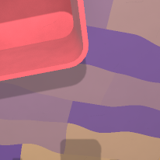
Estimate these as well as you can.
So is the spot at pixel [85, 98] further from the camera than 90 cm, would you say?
Nope.
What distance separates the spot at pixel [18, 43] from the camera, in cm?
I'd estimate 36.1 cm.
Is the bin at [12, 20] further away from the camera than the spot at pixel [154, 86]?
Nope.
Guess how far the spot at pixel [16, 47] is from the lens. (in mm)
Roughly 362 mm.
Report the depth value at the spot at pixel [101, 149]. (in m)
Depth: 0.458 m.
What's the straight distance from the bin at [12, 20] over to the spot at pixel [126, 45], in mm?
149 mm
